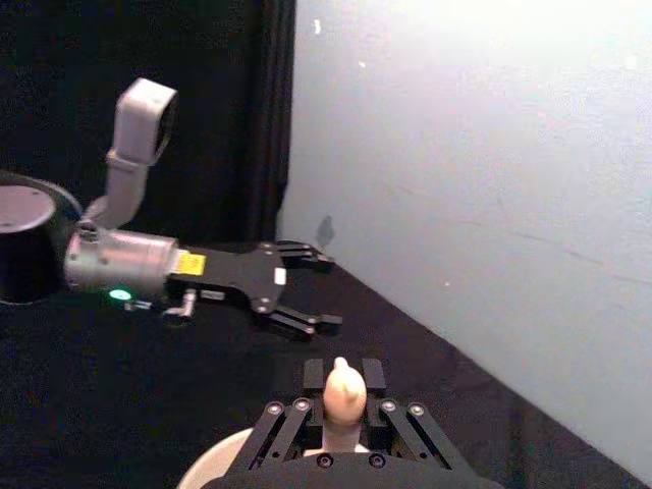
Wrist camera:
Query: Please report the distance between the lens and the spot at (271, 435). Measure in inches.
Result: 4.8
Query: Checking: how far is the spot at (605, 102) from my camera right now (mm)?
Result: 380
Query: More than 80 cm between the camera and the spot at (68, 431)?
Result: nope
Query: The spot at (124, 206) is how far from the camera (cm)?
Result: 28.8
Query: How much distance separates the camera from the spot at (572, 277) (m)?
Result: 0.415
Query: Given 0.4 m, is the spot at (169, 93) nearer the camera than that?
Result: yep
